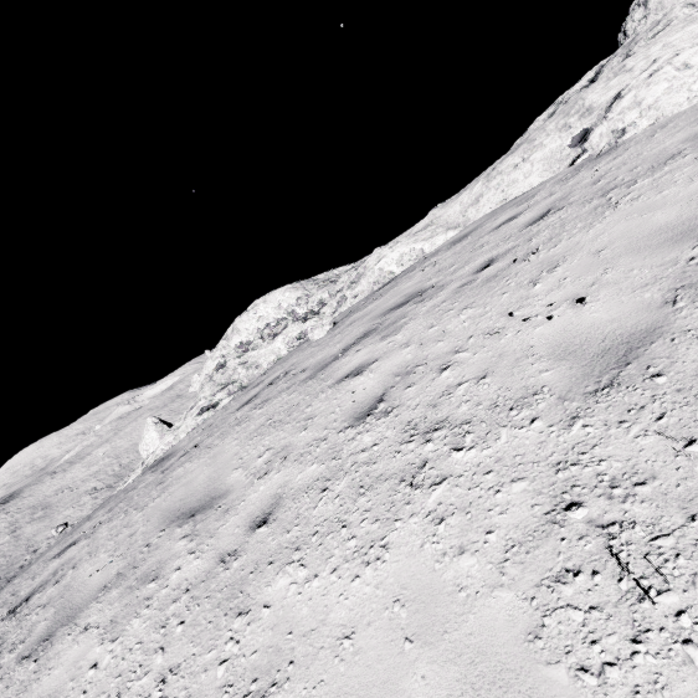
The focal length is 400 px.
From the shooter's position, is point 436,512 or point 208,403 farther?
point 208,403

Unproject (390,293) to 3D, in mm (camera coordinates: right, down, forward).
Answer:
(822, -1059, 7683)

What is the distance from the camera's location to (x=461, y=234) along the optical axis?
27.8 ft

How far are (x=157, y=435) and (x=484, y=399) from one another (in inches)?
886

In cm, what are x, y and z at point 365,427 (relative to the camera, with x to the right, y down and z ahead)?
(17, 75, 374)

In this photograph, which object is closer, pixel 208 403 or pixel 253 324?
pixel 208 403

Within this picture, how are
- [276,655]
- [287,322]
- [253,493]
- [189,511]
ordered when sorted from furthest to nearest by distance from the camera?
[287,322], [189,511], [253,493], [276,655]

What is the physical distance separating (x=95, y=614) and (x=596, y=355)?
5081 mm

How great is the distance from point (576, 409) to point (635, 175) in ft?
13.7

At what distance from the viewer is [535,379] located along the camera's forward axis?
2.85m

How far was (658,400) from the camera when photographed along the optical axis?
212 centimetres

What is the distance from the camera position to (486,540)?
208 cm

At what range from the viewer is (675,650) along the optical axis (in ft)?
4.31

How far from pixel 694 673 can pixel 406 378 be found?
2.95m

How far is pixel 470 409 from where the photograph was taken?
3034 mm

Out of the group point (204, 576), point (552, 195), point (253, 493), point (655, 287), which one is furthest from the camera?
point (552, 195)

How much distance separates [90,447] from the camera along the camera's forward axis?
2860 inches

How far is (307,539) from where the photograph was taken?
9.74 ft

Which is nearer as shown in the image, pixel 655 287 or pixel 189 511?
pixel 655 287

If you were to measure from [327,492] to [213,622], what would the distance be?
1.20 m

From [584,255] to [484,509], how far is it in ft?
9.54

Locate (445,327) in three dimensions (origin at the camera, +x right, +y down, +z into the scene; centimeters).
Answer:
(109, -24, 444)

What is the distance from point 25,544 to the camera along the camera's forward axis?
149 feet
